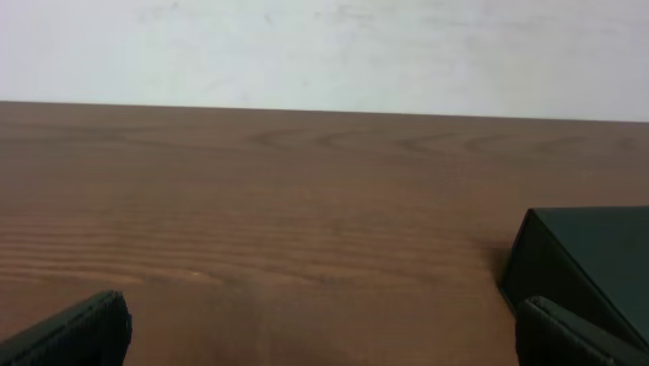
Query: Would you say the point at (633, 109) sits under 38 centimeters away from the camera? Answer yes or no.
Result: No.
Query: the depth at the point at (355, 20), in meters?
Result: 0.539 meters.
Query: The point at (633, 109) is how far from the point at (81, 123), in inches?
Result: 33.1 inches.
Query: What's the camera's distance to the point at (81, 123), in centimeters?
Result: 53.8 centimeters.
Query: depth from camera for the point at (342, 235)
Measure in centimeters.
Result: 37.5 centimeters.
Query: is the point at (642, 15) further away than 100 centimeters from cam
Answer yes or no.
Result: No.
